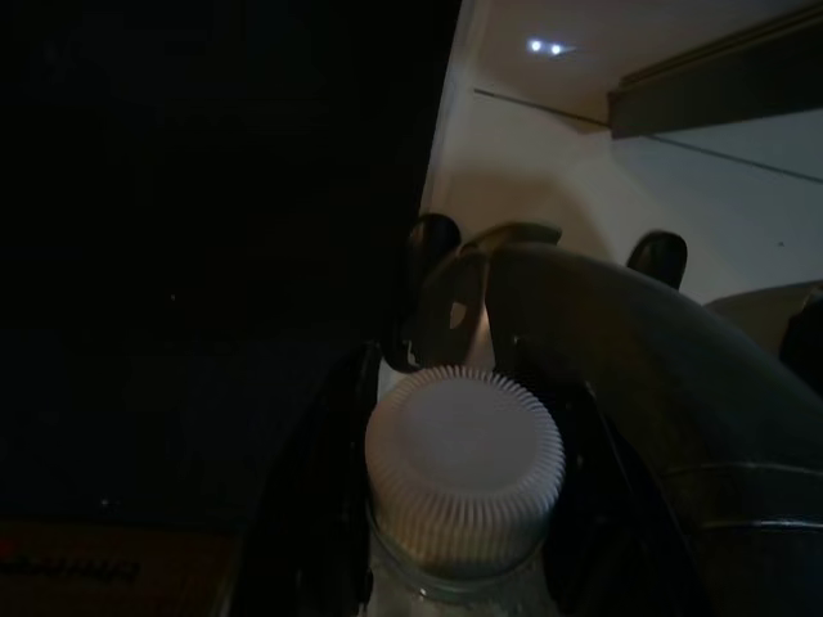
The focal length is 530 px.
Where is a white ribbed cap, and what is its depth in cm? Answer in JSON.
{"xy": [464, 449], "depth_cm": 7.3}
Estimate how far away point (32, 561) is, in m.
0.515
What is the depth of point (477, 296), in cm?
23.2
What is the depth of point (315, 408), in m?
0.083
